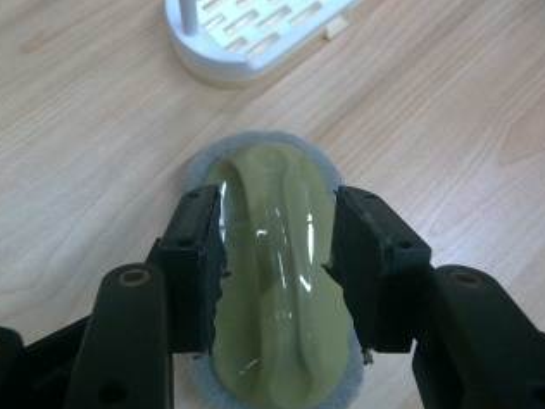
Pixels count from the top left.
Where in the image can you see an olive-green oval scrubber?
(278, 283)
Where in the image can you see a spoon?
Not in this picture
